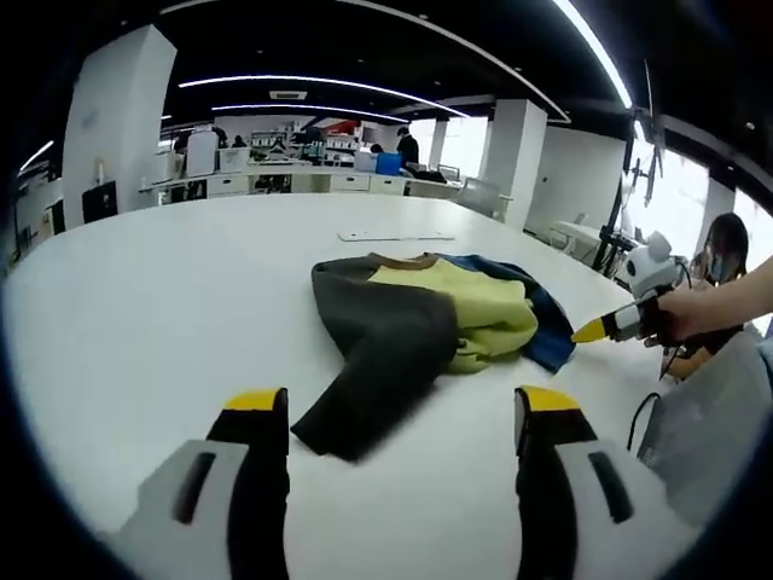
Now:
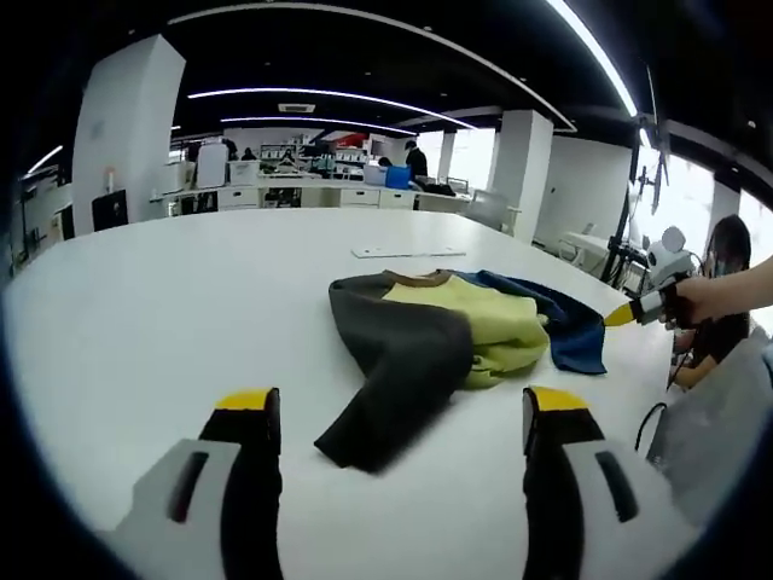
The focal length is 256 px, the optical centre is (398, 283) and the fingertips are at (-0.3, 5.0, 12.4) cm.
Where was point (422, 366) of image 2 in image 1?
[405, 350]
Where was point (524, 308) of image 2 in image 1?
[513, 292]
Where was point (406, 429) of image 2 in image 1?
[388, 415]
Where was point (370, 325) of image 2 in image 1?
[353, 308]
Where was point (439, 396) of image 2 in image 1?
[423, 381]
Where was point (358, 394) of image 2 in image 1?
[337, 378]
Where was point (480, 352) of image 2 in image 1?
[465, 335]
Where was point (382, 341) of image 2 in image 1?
[364, 325]
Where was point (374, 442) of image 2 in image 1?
[355, 427]
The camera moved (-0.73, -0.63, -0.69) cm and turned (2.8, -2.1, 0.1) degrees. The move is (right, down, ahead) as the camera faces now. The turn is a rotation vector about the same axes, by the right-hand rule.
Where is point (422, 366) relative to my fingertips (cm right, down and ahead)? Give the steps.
Same point in image 1: (405, 350)
Lens distortion: small
With the camera's turn undone = (405, 350) rotated by (-2.8, 2.1, -0.1) degrees = (415, 364)
Shift in x = 415 - 422 = -7 px, too small to triangulate
Depth ~ 19.2 cm
Right of the camera ~ 1.9 cm
Down from the camera ~ 6.5 cm
From the fingertips = (right, down, depth) - fingertips = (1.9, 6.5, 19.2) - (-0.3, 5.0, 12.4) = (2.2, 1.5, 6.8) cm
Is that point where the fingertips would close? no
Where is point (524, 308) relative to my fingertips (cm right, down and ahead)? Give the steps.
Same point in image 1: (513, 292)
Lens distortion: small
With the camera's turn undone = (513, 292) rotated by (-2.8, 2.1, -0.1) degrees = (525, 305)
Shift in y = 305 - 308 = -3 px, too small to triangulate
Depth ~ 28.2 cm
Right of the camera ~ 15.4 cm
Down from the camera ~ 3.0 cm
From the fingertips = (right, down, depth) - fingertips = (15.4, 3.0, 28.2) - (-0.3, 5.0, 12.4) = (15.7, -2.0, 15.8) cm
Is that point where the fingertips would close? no
